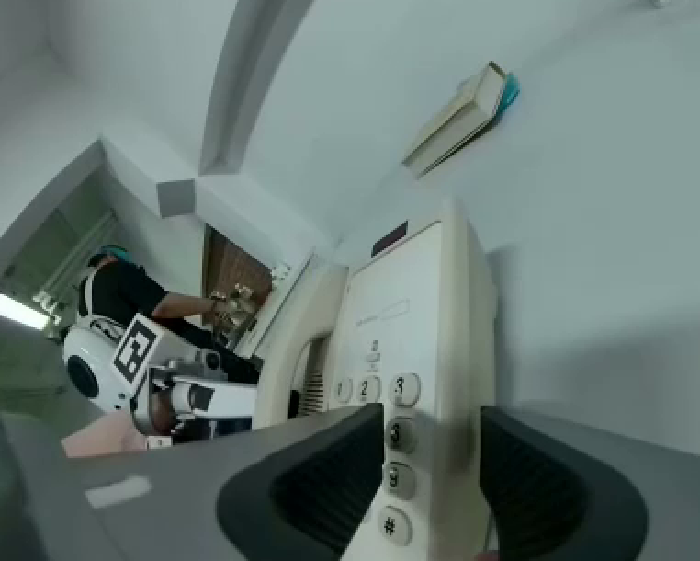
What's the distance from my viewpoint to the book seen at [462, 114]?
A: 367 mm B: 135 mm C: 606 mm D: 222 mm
A
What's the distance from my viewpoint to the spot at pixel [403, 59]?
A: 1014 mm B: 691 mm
B
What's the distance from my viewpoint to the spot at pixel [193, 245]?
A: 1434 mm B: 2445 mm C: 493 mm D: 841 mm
B
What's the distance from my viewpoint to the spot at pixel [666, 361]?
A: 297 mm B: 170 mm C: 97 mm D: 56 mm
D
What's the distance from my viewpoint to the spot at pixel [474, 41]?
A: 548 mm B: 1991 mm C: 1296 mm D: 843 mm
A
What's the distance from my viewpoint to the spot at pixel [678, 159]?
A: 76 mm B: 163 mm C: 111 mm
A
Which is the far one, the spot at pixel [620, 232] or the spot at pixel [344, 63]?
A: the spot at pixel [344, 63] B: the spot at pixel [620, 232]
A
